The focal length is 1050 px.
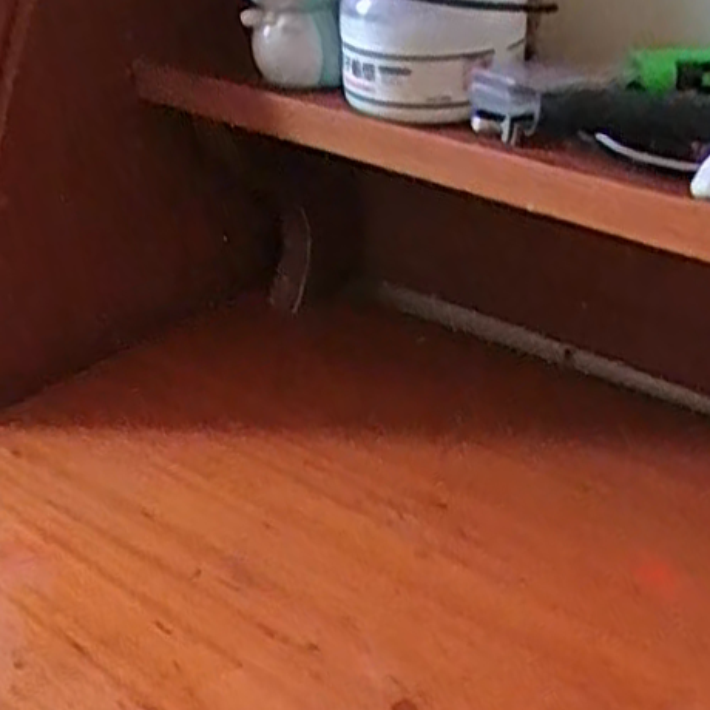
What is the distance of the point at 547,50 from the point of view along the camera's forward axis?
640mm

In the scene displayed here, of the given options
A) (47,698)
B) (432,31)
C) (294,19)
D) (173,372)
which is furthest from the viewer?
(173,372)

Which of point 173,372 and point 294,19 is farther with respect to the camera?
point 173,372

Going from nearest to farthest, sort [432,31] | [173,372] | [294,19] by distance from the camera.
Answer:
[432,31]
[294,19]
[173,372]

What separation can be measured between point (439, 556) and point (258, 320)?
0.29 m

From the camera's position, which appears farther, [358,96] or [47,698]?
[358,96]

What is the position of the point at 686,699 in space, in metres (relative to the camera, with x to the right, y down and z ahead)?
(0.137, 0.143, 0.432)

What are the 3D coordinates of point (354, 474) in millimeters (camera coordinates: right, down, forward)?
(0, 64, 564)

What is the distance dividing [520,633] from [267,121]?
0.29m

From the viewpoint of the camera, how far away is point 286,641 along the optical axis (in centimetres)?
45.7

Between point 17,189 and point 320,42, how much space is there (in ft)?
0.63

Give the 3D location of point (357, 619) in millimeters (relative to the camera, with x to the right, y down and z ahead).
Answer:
(1, 120, 472)

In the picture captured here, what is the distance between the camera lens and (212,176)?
598 millimetres

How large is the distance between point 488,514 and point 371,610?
94 mm

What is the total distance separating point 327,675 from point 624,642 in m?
0.13

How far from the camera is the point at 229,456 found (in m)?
0.58

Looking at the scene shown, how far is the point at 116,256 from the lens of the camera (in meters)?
0.67

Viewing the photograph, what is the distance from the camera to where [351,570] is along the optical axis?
0.50m

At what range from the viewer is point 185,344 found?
73.3 centimetres

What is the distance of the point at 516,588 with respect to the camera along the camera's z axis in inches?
19.36

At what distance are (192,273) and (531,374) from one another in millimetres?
232

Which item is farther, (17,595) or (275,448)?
(275,448)

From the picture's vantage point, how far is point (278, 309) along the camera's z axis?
738mm
